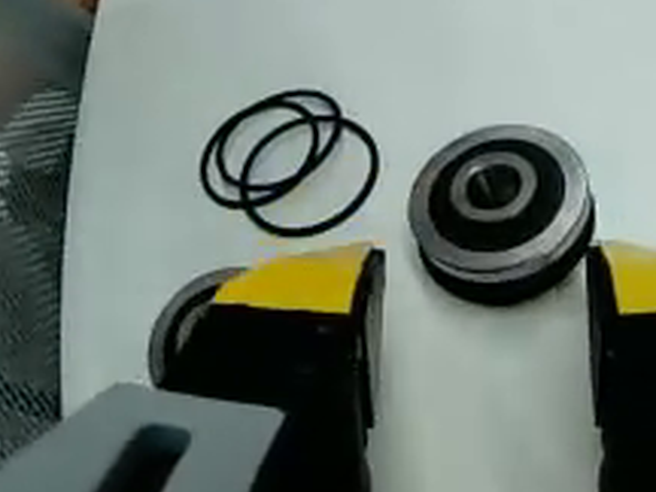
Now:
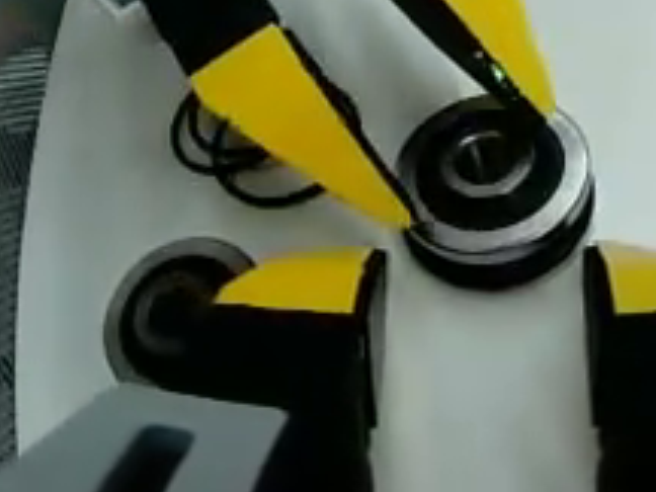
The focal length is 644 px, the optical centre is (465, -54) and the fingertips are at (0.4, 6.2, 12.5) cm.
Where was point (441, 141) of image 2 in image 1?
[453, 169]
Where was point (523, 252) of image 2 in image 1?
[529, 270]
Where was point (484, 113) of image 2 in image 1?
[492, 143]
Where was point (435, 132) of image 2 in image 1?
[447, 161]
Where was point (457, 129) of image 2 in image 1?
[467, 158]
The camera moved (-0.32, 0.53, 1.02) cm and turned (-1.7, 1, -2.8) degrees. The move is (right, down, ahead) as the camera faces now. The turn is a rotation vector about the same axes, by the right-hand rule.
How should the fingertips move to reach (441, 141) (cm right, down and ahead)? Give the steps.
Match in image 1: (453, 169)
Lens distortion: too large to triangulate
Depth ≈ 13.1 cm
Right of the camera = (x − centre x) × depth / focal length = (441 − 465) × 13.1 / 644 = -0.5 cm
Down from the camera = (y − centre y) × depth / focal length = (141 − (-54)) × 13.1 / 644 = 4.0 cm
From the fingertips = (right, down, depth) − fingertips = (-0.5, 4.0, 13.1) − (0.4, 6.2, 12.5) = (-0.9, -2.2, 0.6) cm
Between the fingers? no
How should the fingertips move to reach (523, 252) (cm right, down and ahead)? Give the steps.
Match in image 1: (529, 270)
Lens distortion: too large to triangulate
Depth ≈ 11.2 cm
Right of the camera ≈ 1.1 cm
Down from the camera ≈ 5.8 cm
From the fingertips = (right, down, depth) − fingertips = (1.1, 5.8, 11.2) − (0.4, 6.2, 12.5) = (0.7, -0.4, -1.3) cm
Between the fingers? yes
